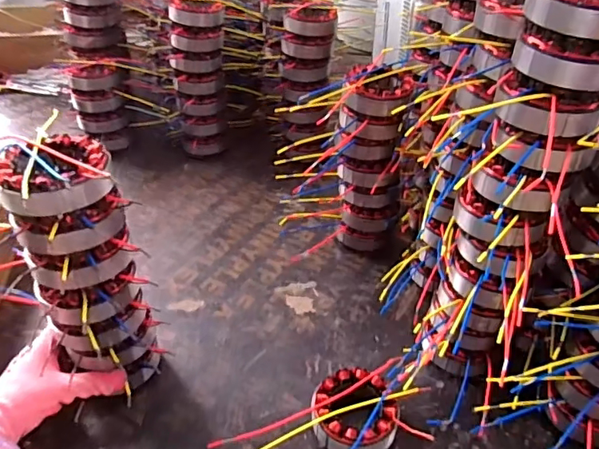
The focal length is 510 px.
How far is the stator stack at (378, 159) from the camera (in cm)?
68.7
